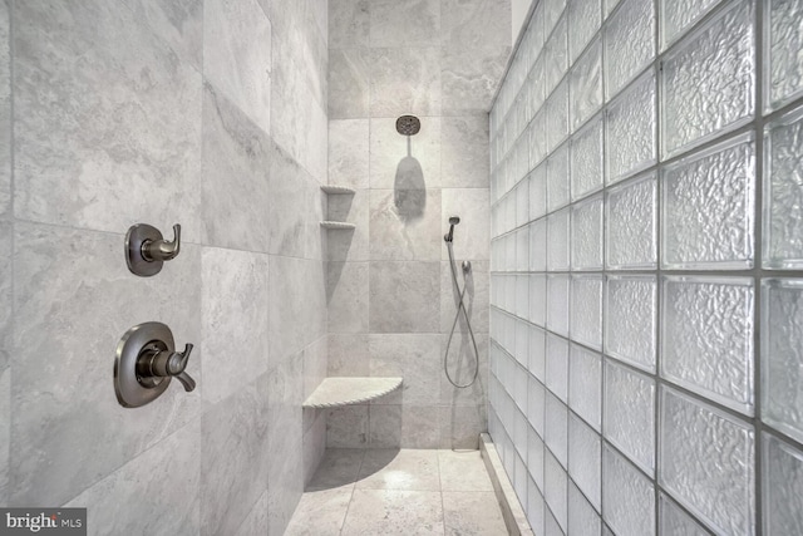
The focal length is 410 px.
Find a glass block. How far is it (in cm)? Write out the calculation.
Location: (709, 338)
Edges: (695, 278), (725, 404)
Size in the image = √((725 - 695)² + (404 - 278)²) = 130 px
True size ≈ 19.1 cm
Distance = focal length × true size / size in the image = 410 × 19.1 / 130 = 60.2 cm
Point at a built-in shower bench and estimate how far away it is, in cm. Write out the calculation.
Location: (350, 391)
Edges: (301, 404), (400, 382)
Size in the image = √((400 - 301)² + (404 - 382)²) = 101 px
True size ≈ 47.5 cm
Distance = focal length × true size / size in the image = 410 × 47.5 / 101 = 192.8 cm
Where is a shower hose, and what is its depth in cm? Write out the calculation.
Location: (456, 320)
Edges: (449, 241), (463, 388)
Size in the image = √((463 - 449)² + (388 - 241)²) = 148 px
True size ≈ 76.5 cm
Distance = focal length × true size / size in the image = 410 × 76.5 / 148 = 211.9 cm
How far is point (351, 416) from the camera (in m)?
2.149
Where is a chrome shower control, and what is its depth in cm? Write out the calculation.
Location: (148, 364)
Edges: (122, 404), (170, 329)
Size in the image = √((170 - 122)² + (404 - 329)²) = 89 px
True size ≈ 16.2 cm
Distance = focal length × true size / size in the image = 410 × 16.2 / 89 = 74.6 cm
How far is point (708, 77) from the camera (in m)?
0.605
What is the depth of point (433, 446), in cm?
214.9
